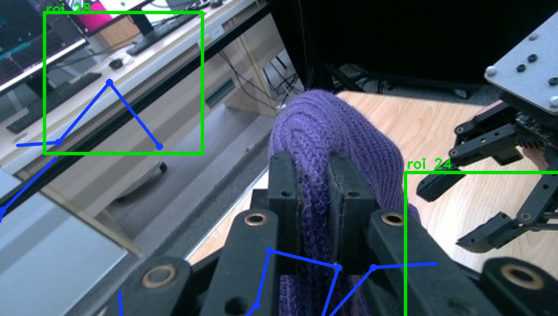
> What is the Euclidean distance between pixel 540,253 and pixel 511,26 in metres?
1.088 metres
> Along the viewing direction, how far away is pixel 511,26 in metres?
1.070 metres
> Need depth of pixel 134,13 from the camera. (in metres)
1.494 metres
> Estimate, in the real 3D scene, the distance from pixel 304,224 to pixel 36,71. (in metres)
1.666 metres
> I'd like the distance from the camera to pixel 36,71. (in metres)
1.272 metres
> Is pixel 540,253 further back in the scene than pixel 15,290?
no
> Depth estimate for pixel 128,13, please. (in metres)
1.438 metres
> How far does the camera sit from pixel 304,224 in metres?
0.089 metres
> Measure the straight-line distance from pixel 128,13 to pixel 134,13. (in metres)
0.063 metres
